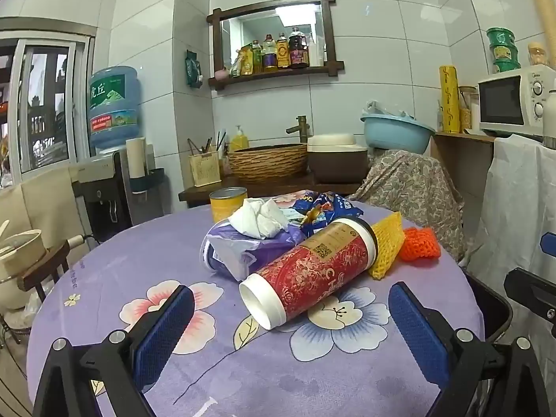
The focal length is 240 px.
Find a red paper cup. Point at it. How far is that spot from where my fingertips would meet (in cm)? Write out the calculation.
Where the fingertips would meet: at (291, 280), depth ~ 13.1 cm
Red paper cup: at (282, 289), depth ~ 23.9 cm
Ahead = object depth - fingertip depth = 23.9 - 13.1 = 10.8 cm
Right of the fingertips ~ -0.9 cm
Down from the fingertips ~ 3.9 cm
Straight-line distance = sqrt(ahead**2 + right**2 + down**2) = sqrt(10.8**2 + (-0.9)**2 + 3.9**2) = 11.5 cm
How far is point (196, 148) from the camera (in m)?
1.147
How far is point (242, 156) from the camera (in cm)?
97.6
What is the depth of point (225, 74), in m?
1.158
